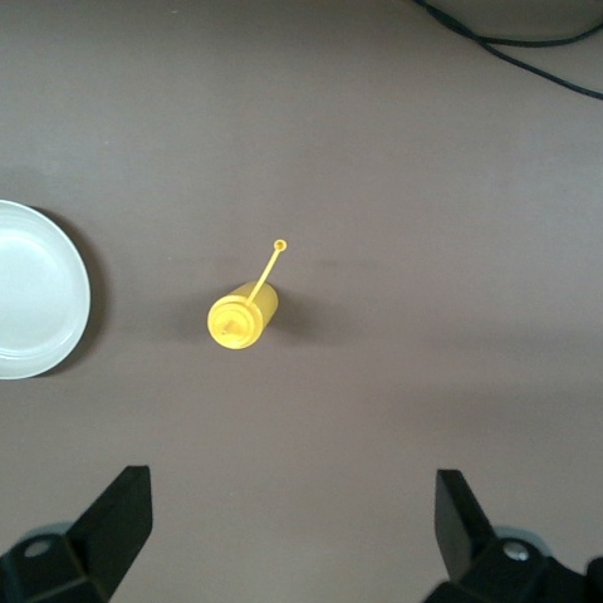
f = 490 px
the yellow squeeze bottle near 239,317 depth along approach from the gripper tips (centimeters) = 25
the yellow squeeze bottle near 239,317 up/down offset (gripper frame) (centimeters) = 2 up
